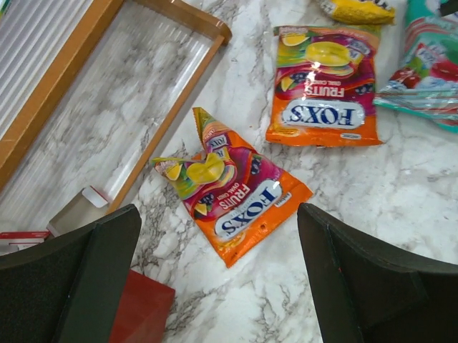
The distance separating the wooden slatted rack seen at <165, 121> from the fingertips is 23.5 centimeters.
